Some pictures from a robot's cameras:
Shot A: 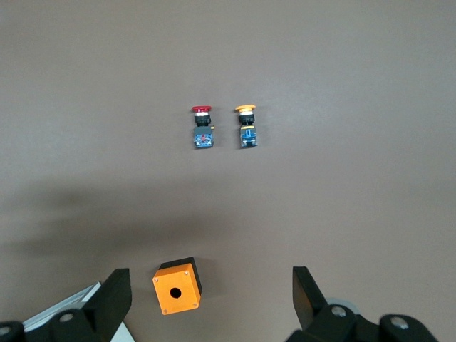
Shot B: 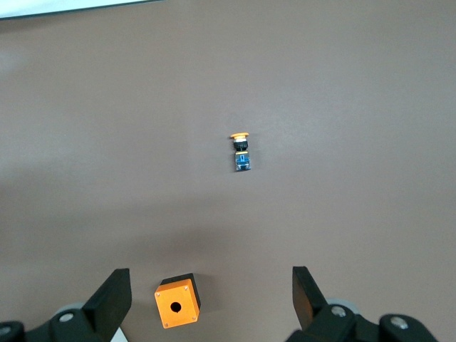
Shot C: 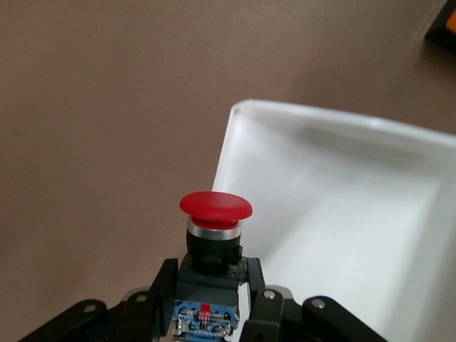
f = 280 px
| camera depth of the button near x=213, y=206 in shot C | 5.4 inches. |
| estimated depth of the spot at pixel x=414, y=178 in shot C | 7.8 inches. |
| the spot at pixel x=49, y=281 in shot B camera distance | 24.5 inches. |
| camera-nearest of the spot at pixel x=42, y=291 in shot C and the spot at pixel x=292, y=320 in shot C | The spot at pixel x=292, y=320 in shot C. |
